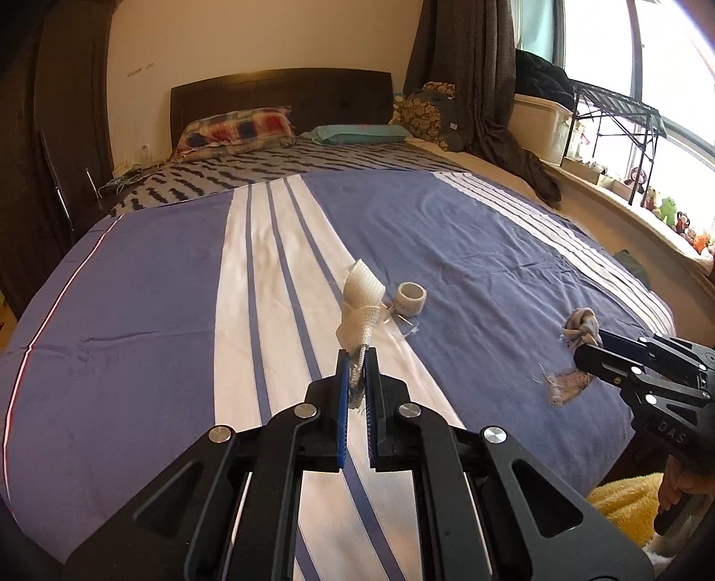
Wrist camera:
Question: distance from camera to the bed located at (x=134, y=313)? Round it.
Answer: The camera is 29 centimeters from the bed located at (x=134, y=313).

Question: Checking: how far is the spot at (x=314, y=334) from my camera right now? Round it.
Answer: Maybe 28 centimeters.

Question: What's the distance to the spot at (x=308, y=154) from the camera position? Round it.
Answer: Looks like 105 centimeters.

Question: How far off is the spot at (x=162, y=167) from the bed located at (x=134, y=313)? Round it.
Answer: roughly 121 centimeters

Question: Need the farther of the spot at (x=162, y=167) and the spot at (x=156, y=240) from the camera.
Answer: The spot at (x=162, y=167), it's more distant.

